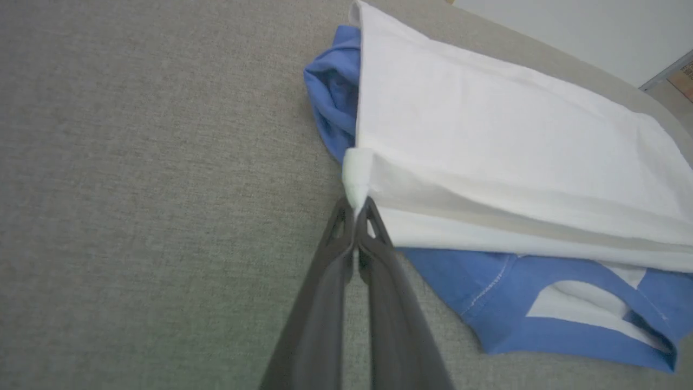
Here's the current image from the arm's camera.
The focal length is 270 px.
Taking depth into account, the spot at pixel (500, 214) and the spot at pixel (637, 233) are 12.1 cm apart.
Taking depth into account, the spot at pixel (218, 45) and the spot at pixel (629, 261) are 34.9 cm apart.
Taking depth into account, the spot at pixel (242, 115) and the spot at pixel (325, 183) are 7.0 cm apart.
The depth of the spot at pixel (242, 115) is 17.2 cm.
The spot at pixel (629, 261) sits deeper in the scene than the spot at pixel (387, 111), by 3.2 cm.
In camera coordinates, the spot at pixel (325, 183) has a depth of 16.7 cm.
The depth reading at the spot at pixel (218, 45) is 19.3 cm.
